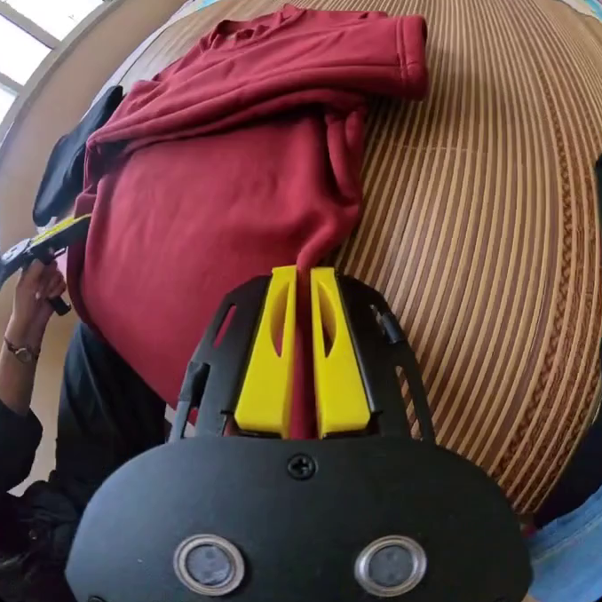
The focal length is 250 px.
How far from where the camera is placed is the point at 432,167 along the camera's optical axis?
15.9 centimetres

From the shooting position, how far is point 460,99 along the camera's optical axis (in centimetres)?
15.0

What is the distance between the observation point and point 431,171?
0.522 ft

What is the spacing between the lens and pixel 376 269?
0.557 feet

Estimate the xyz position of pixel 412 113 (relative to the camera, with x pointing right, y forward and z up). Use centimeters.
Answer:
(10.2, 16.8, 16.6)

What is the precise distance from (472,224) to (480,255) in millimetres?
23

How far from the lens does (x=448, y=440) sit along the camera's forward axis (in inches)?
5.21

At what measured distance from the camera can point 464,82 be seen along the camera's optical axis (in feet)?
0.48

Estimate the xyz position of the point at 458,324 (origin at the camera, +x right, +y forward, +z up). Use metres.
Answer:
(0.102, 0.142, -0.017)

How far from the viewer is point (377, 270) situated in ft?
0.56

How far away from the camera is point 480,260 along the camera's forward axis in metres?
0.14

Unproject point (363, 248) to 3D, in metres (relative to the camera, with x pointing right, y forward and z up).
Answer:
(0.046, 0.175, 0.038)

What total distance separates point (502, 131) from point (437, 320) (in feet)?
0.57

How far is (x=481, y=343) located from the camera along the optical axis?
134mm

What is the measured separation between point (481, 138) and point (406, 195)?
0.294ft
